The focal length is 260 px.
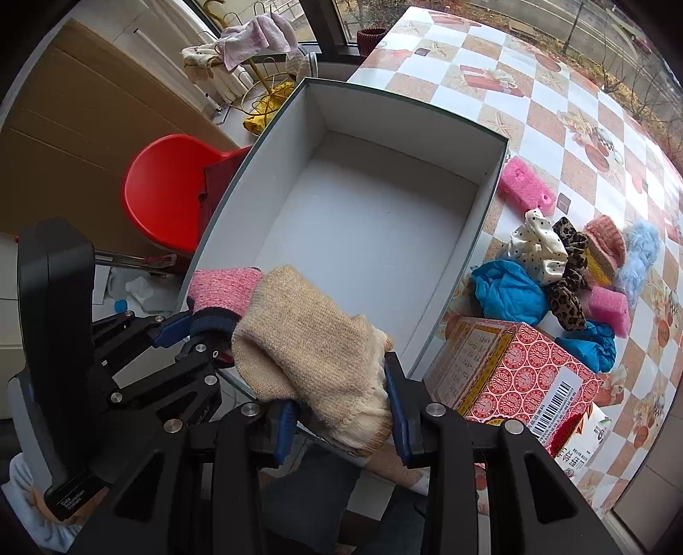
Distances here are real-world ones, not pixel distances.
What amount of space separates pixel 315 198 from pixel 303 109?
0.347 ft

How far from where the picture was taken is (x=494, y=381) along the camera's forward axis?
0.11 metres

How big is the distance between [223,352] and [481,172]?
28.4 centimetres

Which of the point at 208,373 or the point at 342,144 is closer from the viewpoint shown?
the point at 208,373

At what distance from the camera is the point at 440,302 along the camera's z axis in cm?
19.2

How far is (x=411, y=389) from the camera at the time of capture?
0.300 ft

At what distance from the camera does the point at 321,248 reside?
0.28 meters

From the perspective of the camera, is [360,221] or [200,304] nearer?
[200,304]

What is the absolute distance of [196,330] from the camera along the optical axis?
146mm

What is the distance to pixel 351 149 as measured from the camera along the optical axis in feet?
0.94

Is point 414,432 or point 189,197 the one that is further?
point 189,197

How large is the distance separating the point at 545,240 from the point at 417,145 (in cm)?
16.3

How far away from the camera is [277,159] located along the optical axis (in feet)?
0.79

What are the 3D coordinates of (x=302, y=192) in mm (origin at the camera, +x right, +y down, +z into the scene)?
(-49, -118, 294)

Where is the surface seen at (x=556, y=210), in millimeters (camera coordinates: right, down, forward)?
(258, -99, 231)

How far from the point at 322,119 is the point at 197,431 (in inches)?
12.73

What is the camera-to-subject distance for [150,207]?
1.551 feet
